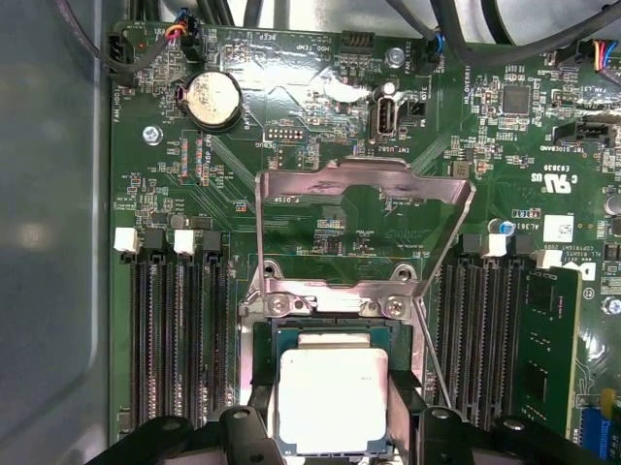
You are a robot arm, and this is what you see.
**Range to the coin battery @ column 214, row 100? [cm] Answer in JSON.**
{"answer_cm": 14.6}

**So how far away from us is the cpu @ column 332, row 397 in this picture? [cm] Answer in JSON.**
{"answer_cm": 14.5}

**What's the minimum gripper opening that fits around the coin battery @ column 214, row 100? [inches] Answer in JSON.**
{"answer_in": 0.9}

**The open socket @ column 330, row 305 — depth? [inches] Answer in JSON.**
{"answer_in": 6.0}

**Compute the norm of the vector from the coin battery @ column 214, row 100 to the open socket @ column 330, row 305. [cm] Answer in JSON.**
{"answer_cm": 9.1}

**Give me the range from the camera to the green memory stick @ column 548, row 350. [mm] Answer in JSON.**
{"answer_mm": 142}

